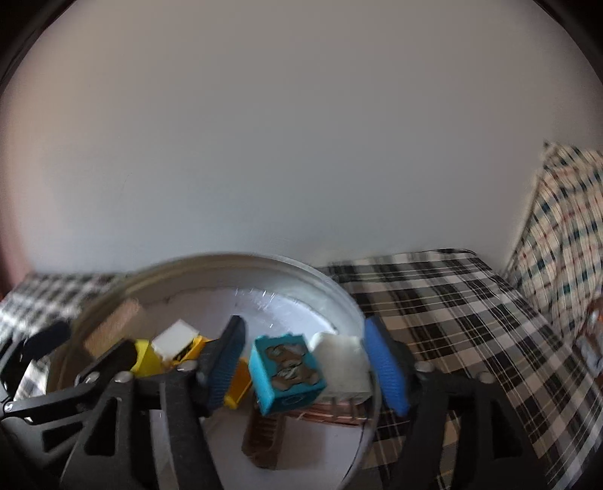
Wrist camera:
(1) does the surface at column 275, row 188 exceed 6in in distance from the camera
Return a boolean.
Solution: true
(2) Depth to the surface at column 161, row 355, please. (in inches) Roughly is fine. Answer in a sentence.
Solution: In this image, the depth of the surface at column 161, row 355 is roughly 6in.
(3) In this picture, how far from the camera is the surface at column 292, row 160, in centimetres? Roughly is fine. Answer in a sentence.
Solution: Seen from the camera, the surface at column 292, row 160 lies at a depth of 29cm.
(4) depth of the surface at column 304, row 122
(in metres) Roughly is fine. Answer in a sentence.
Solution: The surface at column 304, row 122 is at a depth of 0.26m.
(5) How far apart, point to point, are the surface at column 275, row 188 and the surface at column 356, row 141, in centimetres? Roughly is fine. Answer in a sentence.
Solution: A straight line from the surface at column 275, row 188 to the surface at column 356, row 141 would be 13cm long.
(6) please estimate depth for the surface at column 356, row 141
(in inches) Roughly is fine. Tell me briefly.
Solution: The surface at column 356, row 141 sits 11in from the camera.
